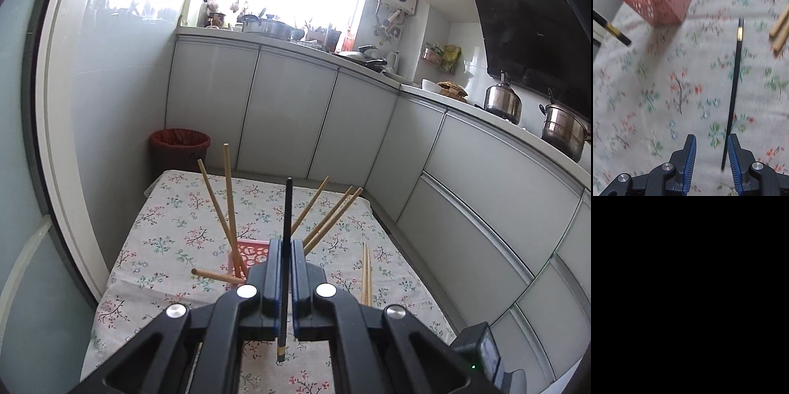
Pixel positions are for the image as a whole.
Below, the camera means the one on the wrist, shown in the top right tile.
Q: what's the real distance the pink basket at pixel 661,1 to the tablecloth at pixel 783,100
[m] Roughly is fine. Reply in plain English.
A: Straight-line distance, the pink basket at pixel 661,1 to the tablecloth at pixel 783,100: 0.21 metres.
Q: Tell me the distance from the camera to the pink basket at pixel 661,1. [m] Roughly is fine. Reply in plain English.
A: The range from the camera to the pink basket at pixel 661,1 is 0.18 metres.
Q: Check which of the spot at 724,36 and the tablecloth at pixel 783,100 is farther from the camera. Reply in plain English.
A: Given the spot at 724,36 and the tablecloth at pixel 783,100, the farther one from the lens is the spot at 724,36.
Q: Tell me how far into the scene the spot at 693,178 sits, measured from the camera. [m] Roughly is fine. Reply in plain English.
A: Measured from the camera, the spot at 693,178 is 0.16 metres away.
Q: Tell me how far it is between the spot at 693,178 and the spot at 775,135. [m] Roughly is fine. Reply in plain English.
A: The straight-line distance between the spot at 693,178 and the spot at 775,135 is 0.10 metres.
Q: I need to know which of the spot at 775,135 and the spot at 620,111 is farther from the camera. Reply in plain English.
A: In terms of distance to the camera, between the spot at 775,135 and the spot at 620,111 the larger belongs to the spot at 620,111.
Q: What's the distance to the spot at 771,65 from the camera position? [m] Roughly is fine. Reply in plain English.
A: In camera coordinates, the spot at 771,65 has a depth of 0.15 metres.
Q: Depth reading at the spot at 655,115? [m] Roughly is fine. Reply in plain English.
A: The range from the camera to the spot at 655,115 is 0.20 metres.
